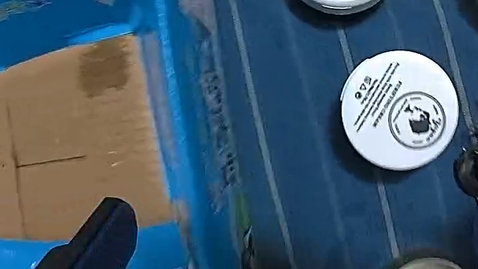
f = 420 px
**Question:** If someone blew on the white round case at [399, 108] from the side facing away from the middle of the photo, which way would it drift in the image, right or left?
**Answer:** left

**Question:** Swinging the camera right or left: which one points it more at the white round case at [399, 108]?
**Answer:** right

